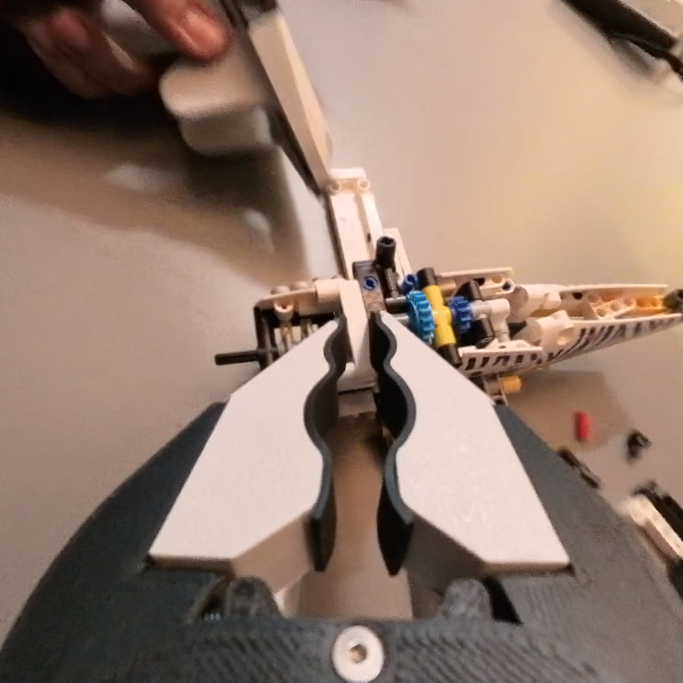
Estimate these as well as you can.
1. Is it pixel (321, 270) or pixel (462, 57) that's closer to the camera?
Pixel (321, 270).
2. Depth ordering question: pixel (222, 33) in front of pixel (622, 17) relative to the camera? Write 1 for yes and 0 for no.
1
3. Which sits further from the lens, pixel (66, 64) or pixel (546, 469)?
Pixel (66, 64).
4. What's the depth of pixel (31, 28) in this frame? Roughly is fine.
19 centimetres.
